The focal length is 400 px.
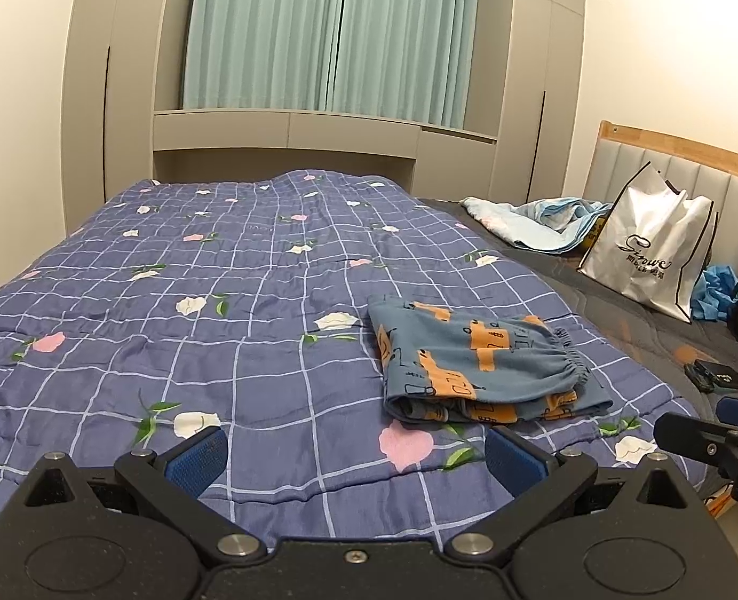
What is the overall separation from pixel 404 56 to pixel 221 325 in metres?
2.352

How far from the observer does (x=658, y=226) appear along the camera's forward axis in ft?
2.462

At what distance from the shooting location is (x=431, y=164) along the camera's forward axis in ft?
6.737

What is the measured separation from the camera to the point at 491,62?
6.693 feet

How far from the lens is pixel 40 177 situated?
1.356 metres

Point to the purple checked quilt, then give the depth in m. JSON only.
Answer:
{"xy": [192, 312], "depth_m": 0.462}

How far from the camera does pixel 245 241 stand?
0.759 meters

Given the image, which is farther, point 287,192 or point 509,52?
point 509,52

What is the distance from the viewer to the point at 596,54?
1787 mm

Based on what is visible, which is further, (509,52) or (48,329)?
(509,52)

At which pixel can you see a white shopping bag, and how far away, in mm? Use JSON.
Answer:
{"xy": [650, 247], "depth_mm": 765}

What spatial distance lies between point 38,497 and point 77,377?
0.326m

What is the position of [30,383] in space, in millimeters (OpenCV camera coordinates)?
(-334, 74, 282)

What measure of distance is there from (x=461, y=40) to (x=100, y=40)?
2135 mm

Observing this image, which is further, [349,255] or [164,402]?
[349,255]

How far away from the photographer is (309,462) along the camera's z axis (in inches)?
10.50

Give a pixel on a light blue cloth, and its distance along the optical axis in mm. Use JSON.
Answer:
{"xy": [538, 222], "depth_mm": 1300}

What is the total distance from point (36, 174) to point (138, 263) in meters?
1.477

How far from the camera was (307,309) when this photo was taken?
509 millimetres

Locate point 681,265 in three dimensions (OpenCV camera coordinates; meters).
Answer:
(0.777, -0.106, 0.769)
